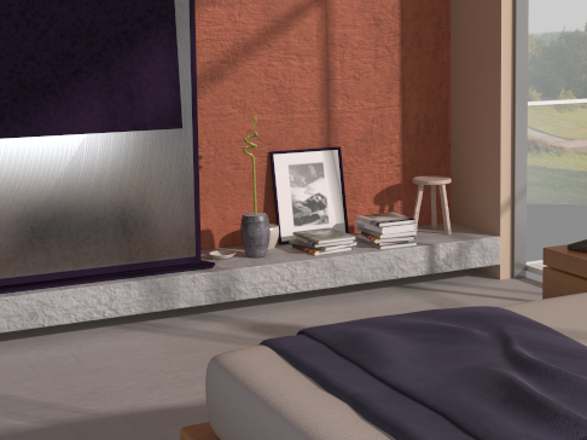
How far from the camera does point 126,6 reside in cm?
555

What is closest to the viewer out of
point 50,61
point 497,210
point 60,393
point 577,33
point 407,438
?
point 407,438

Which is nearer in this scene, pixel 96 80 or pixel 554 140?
pixel 96 80

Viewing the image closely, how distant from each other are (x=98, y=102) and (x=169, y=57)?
0.44 m

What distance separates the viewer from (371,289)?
21.0 ft

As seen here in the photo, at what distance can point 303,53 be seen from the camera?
21.0 feet

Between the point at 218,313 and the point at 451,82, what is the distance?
7.13 feet

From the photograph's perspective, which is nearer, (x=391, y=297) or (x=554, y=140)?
(x=391, y=297)

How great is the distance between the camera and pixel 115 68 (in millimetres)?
5559

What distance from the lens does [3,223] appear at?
542 centimetres

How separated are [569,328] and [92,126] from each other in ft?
9.72

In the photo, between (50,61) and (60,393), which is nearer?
(60,393)

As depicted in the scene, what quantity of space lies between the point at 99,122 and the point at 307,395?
2.99 meters

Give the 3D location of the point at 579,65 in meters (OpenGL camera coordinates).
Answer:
(6.09, 3.29, -22.36)

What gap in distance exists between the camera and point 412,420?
2649mm

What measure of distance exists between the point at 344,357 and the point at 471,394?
1.74 feet

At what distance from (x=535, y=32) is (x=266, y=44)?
17297 mm

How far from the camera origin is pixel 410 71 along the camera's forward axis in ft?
22.0

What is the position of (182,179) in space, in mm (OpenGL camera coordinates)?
(-580, 215, -5752)

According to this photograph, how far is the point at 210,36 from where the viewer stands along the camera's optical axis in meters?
6.17

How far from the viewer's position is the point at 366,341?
3212 mm

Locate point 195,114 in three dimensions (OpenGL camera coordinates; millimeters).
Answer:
(-518, 562, -5758)

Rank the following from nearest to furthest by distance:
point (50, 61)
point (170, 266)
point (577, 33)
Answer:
point (50, 61) < point (170, 266) < point (577, 33)
